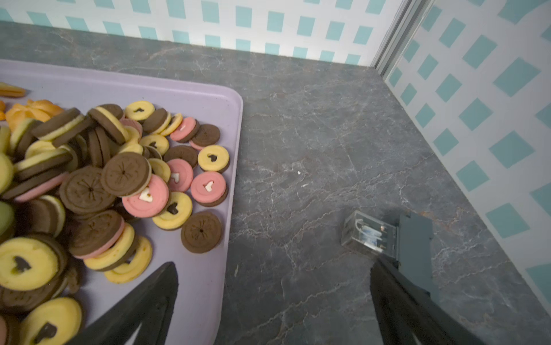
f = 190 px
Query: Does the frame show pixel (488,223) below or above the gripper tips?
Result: Above
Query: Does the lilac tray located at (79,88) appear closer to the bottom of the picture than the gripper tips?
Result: No
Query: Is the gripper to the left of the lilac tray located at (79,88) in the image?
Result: No
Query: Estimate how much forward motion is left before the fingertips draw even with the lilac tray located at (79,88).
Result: 19 centimetres
